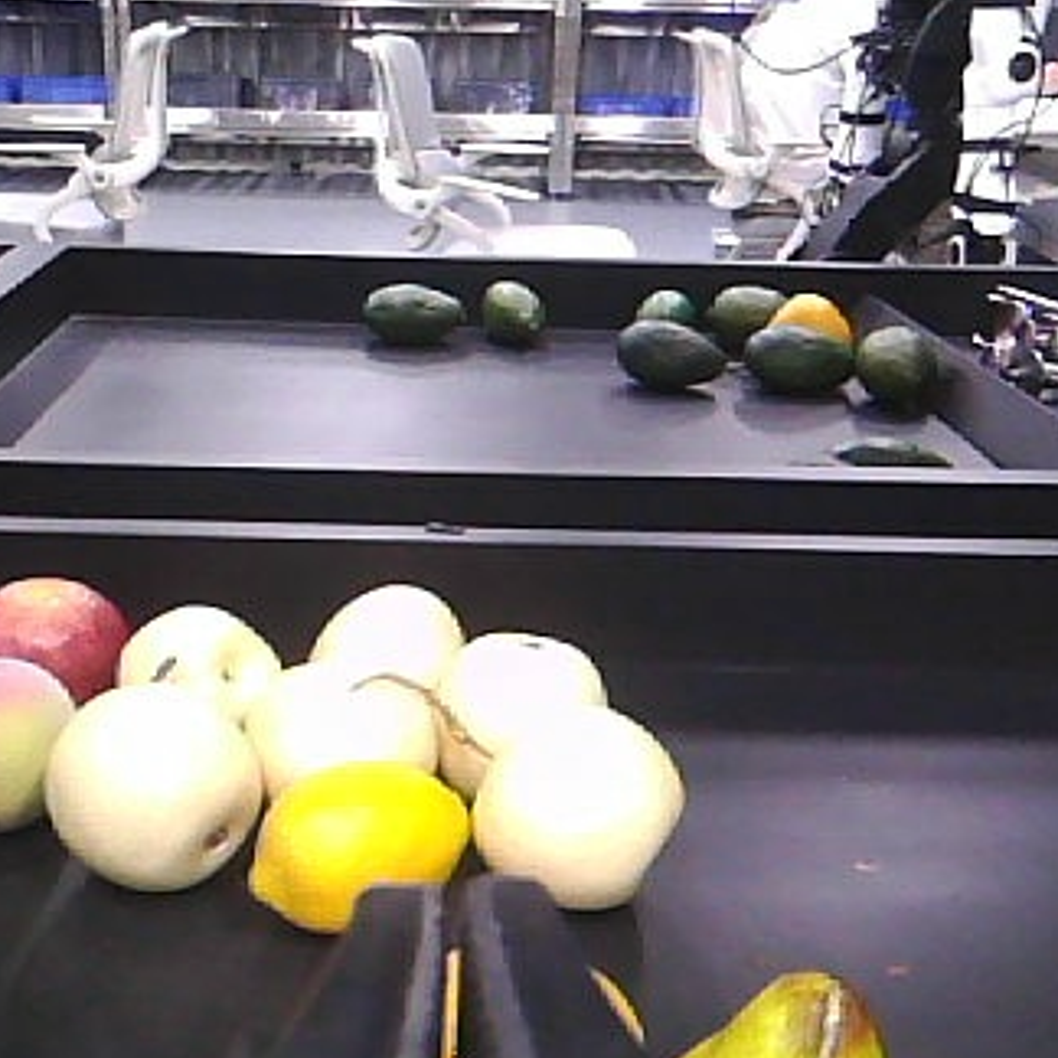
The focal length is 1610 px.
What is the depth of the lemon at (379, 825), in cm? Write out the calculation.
True size ≈ 8.6 cm
Endpoints: (253, 887), (453, 790)
Size in the image = sqrt((453 - 253)^2 + (887 - 790)^2) = 222 px
Distance from the camera = focal length * true size / size in the image = 1610 * 8.6 / 222 = 62.4 cm
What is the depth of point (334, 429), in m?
1.25
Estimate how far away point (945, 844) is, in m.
0.70
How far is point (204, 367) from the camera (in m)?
1.42
